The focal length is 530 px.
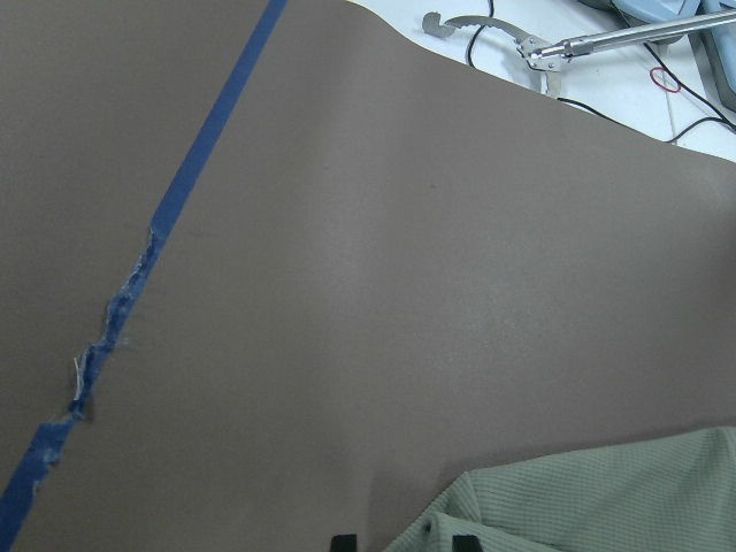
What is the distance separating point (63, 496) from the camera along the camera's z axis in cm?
18.0

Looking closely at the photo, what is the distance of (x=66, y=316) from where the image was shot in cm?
20.9

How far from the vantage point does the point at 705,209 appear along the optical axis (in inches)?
14.02

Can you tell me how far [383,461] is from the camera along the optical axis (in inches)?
8.48

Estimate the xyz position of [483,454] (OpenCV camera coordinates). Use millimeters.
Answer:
(49, 75, 229)

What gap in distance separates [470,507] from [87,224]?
19.9cm

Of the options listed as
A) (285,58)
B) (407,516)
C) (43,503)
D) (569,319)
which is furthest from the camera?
(285,58)

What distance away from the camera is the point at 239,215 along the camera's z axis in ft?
0.833

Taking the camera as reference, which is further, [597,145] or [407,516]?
[597,145]

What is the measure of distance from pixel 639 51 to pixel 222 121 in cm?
58.5

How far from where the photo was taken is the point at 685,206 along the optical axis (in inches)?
13.87

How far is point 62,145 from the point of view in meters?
0.246

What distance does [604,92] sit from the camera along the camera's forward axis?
0.586 m

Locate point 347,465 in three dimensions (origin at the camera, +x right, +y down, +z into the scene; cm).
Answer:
(-0.8, 7.3, 21.1)

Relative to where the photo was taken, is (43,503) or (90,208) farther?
(90,208)

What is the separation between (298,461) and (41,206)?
0.154 m

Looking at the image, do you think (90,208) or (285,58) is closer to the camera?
(90,208)

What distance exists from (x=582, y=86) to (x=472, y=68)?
28.0 cm

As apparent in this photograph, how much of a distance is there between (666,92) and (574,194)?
405 millimetres

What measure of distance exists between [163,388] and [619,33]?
60.2 cm

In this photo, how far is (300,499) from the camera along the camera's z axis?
0.656ft

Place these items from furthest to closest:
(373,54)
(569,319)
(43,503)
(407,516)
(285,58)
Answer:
(373,54) → (285,58) → (569,319) → (407,516) → (43,503)

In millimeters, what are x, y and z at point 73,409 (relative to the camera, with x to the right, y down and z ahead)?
(-107, 48, 194)
